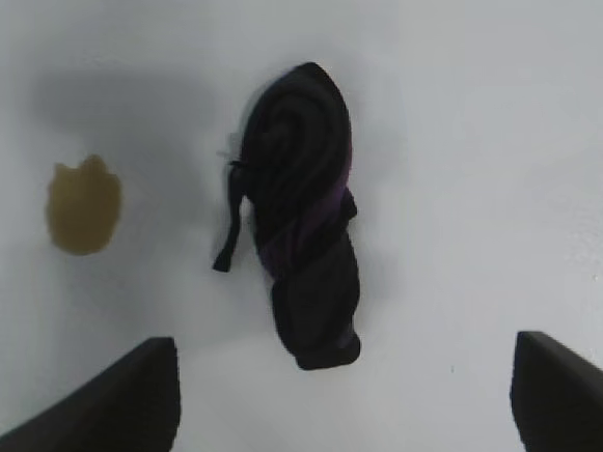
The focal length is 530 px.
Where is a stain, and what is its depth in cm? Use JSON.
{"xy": [84, 192], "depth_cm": 26.0}
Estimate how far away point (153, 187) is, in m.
0.256
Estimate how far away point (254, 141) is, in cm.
22.0
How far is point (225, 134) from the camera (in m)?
0.252
